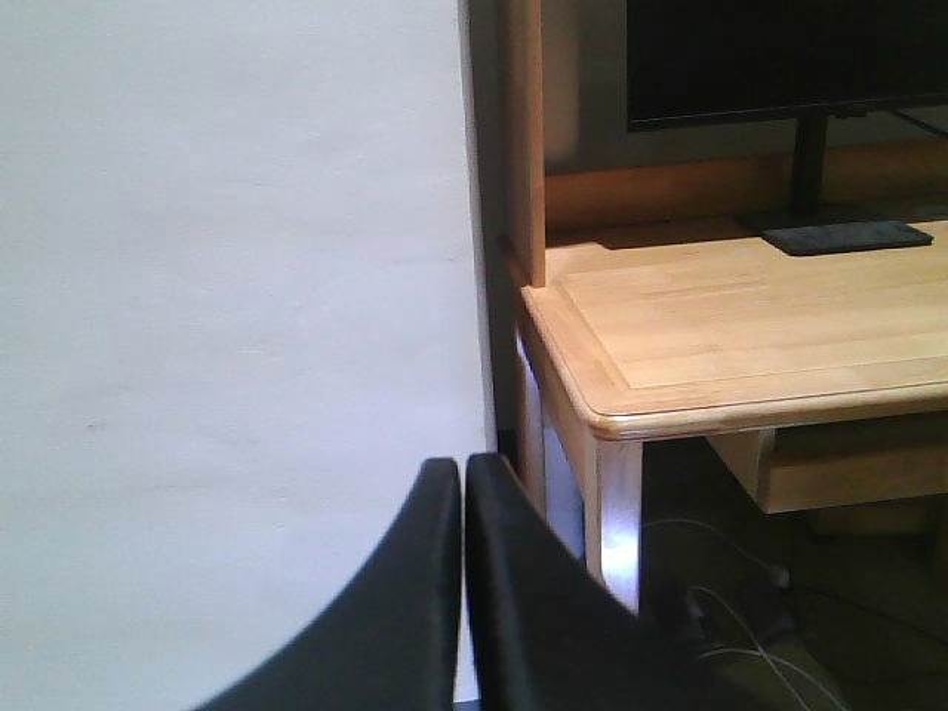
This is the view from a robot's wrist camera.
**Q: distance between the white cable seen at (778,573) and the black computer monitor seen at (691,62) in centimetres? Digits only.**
97.2

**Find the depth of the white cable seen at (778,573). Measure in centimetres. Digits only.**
135.8

